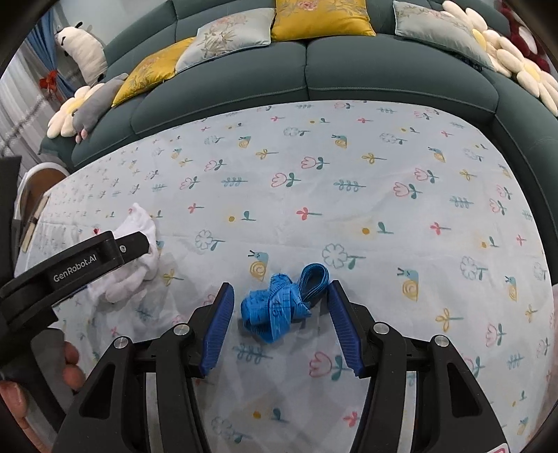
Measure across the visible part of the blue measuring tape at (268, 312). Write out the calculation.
Physical span ≈ 5.5 cm
Edge pixels: (245, 328), (327, 269)
Apparent span = √((327 - 245)² + (328 - 269)²) = 101 px
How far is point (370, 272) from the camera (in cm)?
12.1
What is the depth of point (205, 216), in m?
0.169
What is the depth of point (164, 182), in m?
0.208
